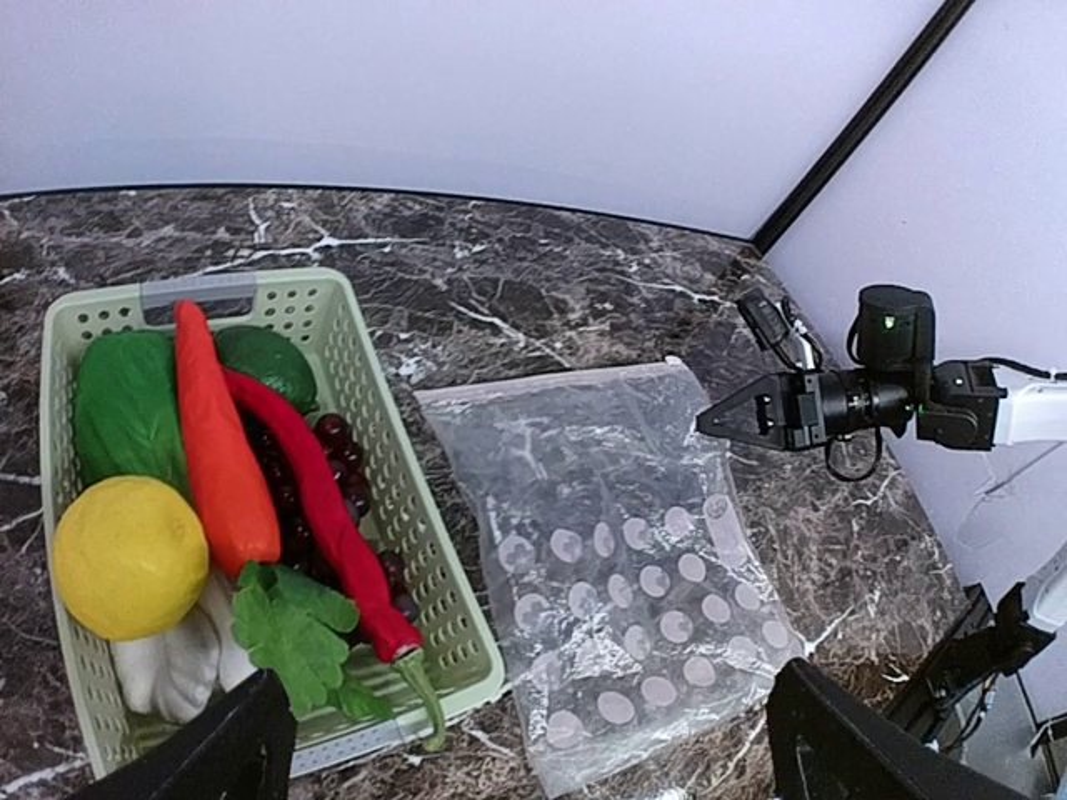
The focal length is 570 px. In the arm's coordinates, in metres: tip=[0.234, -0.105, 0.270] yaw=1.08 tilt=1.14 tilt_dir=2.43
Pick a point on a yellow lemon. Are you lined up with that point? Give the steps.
Yellow lemon: pixel (130, 545)
Where the gripper would land if lowered vertically: (364, 748)
Offset right in the image ≈ -0.116 m
Offset up in the image ≈ 0.060 m
Image right, in the arm's axes = (cos(yaw), sin(yaw)) = (cos(1.08), sin(1.08)) = (0.471, 0.882)
Image up, in the arm's axes = (-sin(yaw), cos(yaw)) = (-0.882, 0.471)
Move = offset right * image right + offset up * image up = -0.116 * (0.471, 0.882) + 0.060 * (-0.882, 0.471) = (-0.108, -0.074) m
New position = tip + move = (0.234, -0.105) + (-0.108, -0.074) = (0.126, -0.179) m
Length of the move = sqrt((-0.108)^2 + (-0.074)^2) = 0.131 m
Lined up (within 0.02 m)? 0.131 >= 0.02, so no
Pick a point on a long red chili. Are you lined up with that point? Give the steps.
Long red chili: pixel (394, 637)
Where the gripper would land if lowered vertically: (364, 748)
Offset right in the image ≈ 0.008 m
Offset up in the image ≈ 0.054 m
Image right, in the arm's axes = (cos(yaw), sin(yaw)) = (cos(1.08), sin(1.08)) = (0.471, 0.882)
Image up, in the arm's axes = (-sin(yaw), cos(yaw)) = (-0.882, 0.471)
Move = offset right * image right + offset up * image up = 0.008 * (0.471, 0.882) + 0.054 * (-0.882, 0.471) = (-0.044, 0.032) m
New position = tip + move = (0.234, -0.105) + (-0.044, 0.032) = (0.190, -0.073) m
Length of the move = sqrt((-0.044)^2 + 0.032^2) = 0.054 m
Lined up (within 0.02 m)? 0.054 >= 0.02, so no
